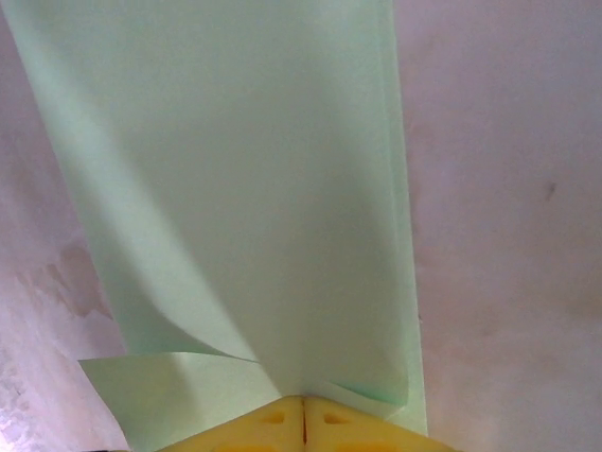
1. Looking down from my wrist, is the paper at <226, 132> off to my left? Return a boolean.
True
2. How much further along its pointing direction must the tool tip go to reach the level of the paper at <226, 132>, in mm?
13 mm.
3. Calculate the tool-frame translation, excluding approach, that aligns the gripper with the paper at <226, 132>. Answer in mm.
Left by 16 mm, up by 60 mm.
